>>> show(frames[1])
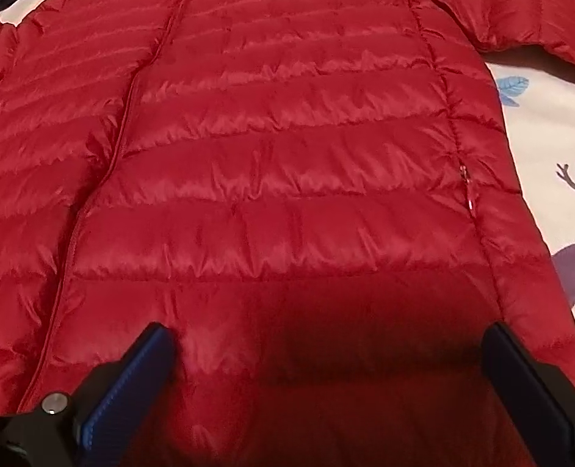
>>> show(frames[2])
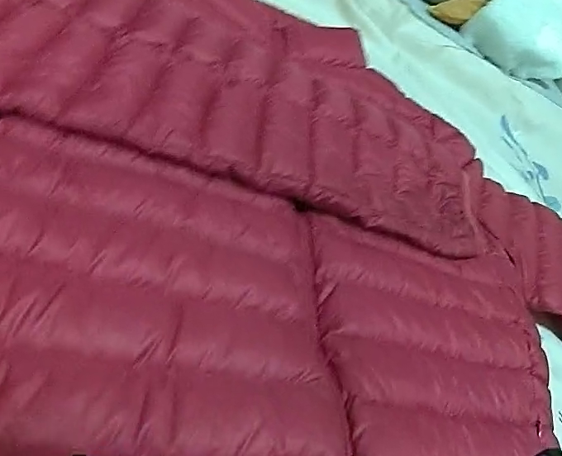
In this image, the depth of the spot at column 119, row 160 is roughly 231 mm.
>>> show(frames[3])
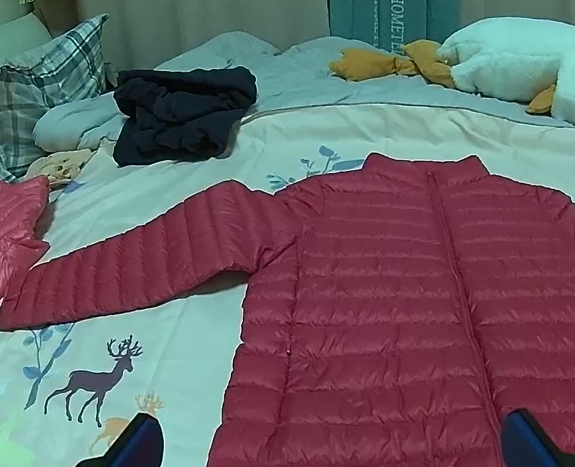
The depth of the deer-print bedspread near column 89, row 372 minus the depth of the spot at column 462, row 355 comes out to 74 mm.
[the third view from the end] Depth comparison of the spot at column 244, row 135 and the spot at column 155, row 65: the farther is the spot at column 155, row 65.
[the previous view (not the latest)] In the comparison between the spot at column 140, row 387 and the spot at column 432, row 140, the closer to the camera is the spot at column 140, row 387.
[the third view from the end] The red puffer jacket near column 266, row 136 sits 158 mm from the camera.
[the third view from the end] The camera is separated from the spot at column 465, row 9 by 193 mm.
